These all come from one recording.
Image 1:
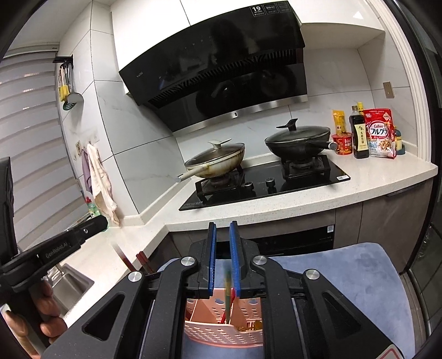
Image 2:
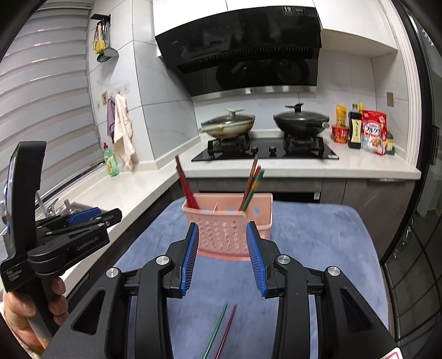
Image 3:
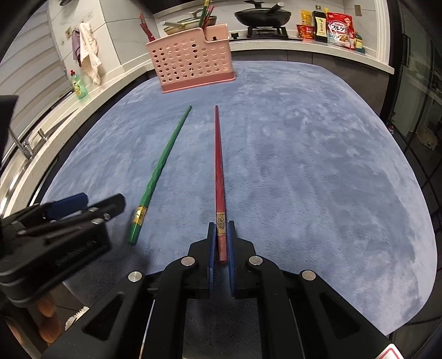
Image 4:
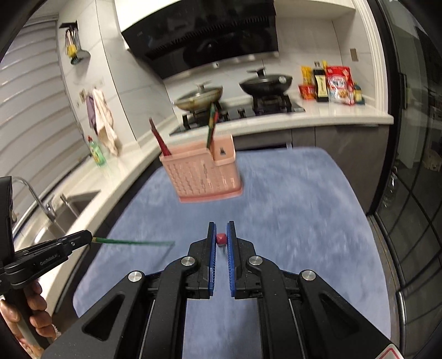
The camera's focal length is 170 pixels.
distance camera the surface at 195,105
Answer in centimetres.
Approx. 89.8 centimeters
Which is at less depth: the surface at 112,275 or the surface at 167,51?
The surface at 112,275
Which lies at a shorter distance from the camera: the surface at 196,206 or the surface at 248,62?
The surface at 196,206
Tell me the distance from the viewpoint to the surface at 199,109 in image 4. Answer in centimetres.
Approx. 94.9 centimeters
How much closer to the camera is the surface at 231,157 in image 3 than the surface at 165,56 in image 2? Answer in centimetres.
57.7 centimeters
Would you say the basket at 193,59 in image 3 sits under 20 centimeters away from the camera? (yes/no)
No
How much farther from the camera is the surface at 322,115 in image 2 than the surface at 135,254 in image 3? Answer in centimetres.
61.0 centimeters
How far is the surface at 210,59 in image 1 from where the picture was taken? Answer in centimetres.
Approx. 61.1 centimeters
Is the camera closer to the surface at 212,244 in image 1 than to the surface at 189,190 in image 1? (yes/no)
Yes
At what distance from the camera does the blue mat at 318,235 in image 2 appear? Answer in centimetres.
Approx. 40.1 centimeters
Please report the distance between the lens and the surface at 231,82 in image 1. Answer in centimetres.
Approx. 79.3 centimeters
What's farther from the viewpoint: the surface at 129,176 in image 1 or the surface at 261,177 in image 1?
The surface at 261,177 in image 1
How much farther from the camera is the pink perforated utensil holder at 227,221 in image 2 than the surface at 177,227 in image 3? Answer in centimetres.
18.9 centimeters
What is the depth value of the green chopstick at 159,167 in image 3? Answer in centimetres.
Approx. 18.7 centimeters
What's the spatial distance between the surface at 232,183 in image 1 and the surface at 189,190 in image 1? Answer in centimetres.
Approx. 30.2 centimeters
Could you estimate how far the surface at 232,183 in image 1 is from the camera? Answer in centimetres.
Approx. 86.2 centimeters
